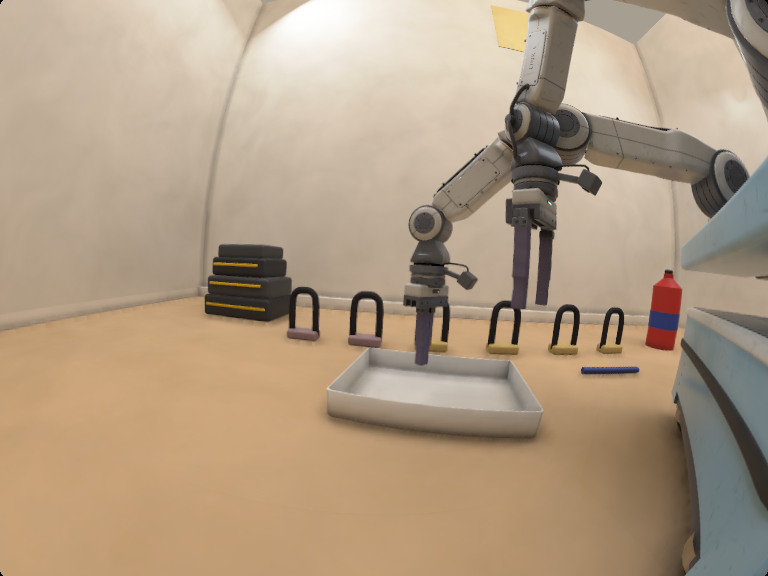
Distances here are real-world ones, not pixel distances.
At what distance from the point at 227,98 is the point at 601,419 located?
7.938 ft

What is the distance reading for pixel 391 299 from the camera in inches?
59.41

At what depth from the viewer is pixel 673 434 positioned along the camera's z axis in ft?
0.888

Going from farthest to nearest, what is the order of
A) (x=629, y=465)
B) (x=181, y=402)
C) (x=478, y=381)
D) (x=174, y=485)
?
(x=478, y=381)
(x=181, y=402)
(x=629, y=465)
(x=174, y=485)

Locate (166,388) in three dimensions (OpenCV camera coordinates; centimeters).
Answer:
(-41.0, 18.9, 41.1)

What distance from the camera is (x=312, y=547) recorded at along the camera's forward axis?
17.6 cm

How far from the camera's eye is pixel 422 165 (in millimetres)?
1443

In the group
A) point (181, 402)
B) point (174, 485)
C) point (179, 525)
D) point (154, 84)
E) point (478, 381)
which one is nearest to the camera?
point (179, 525)

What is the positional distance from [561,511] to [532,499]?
0.129ft

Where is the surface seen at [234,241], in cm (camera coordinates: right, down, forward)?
(-90.0, -28.0, 156.0)

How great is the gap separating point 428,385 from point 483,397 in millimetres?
119

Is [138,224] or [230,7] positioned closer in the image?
[138,224]

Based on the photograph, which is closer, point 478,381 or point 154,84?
point 478,381

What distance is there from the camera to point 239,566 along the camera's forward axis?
5.31 inches

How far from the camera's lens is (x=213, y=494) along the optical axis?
0.696 feet

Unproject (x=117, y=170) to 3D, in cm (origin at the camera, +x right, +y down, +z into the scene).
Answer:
(-119.1, -52.5, 81.5)

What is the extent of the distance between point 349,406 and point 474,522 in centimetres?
25.6

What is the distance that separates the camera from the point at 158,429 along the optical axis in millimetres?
290

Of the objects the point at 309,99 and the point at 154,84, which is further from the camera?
the point at 309,99

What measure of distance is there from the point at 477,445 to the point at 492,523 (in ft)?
0.502

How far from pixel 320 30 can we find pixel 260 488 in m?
2.355

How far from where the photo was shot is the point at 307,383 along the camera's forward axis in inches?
21.64

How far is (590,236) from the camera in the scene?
1.387 meters
